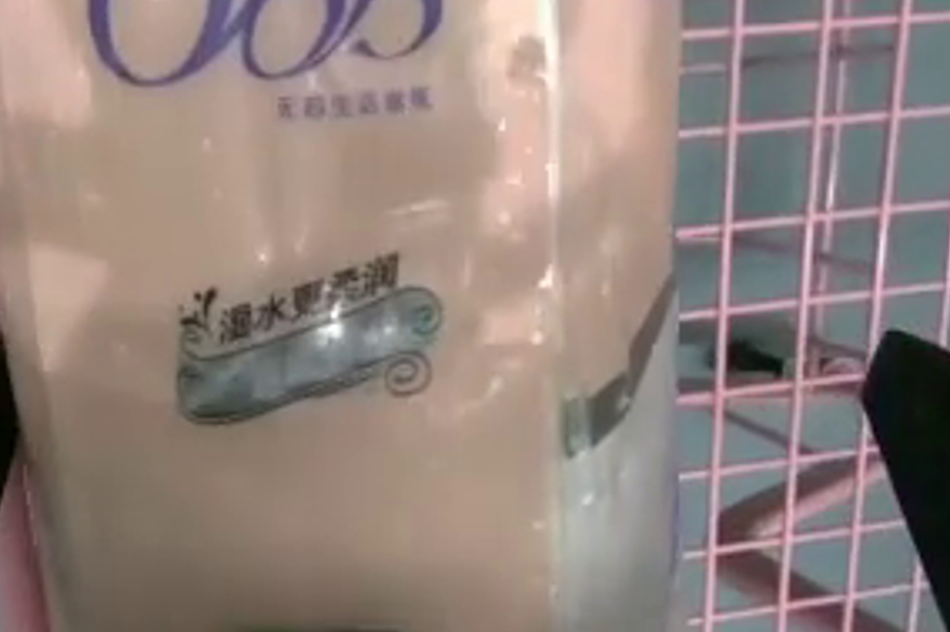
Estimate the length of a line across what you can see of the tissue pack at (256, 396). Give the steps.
Physical span: about 6.8 cm
Endpoints: (15, 396), (674, 396)
Apparent span = 674 - 15 = 659 px
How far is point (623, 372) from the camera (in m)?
0.11
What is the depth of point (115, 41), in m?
0.09
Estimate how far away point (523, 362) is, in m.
0.10
